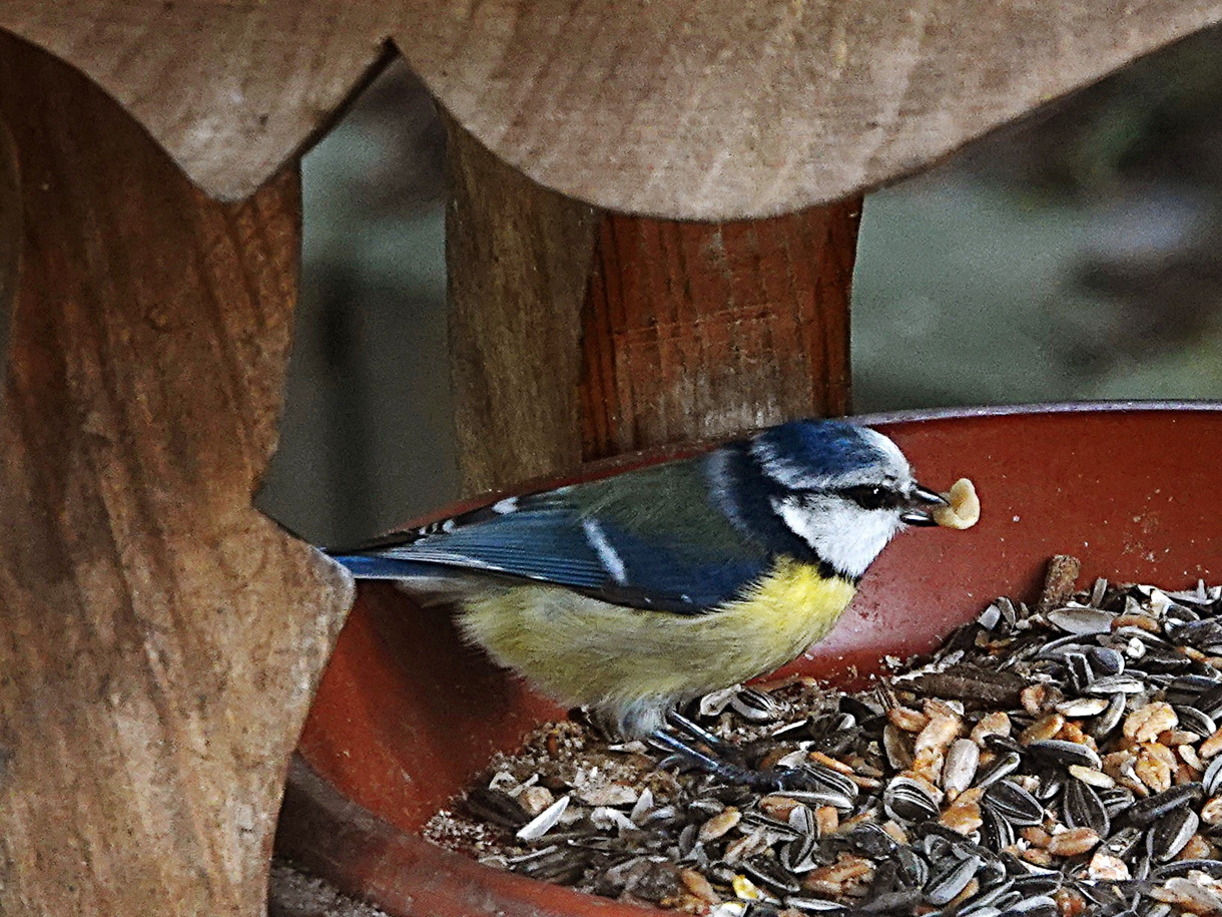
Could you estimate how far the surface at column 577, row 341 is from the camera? 22.9 inches.
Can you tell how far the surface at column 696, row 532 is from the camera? 21.9 inches.
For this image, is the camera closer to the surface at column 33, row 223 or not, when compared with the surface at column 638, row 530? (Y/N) Y.
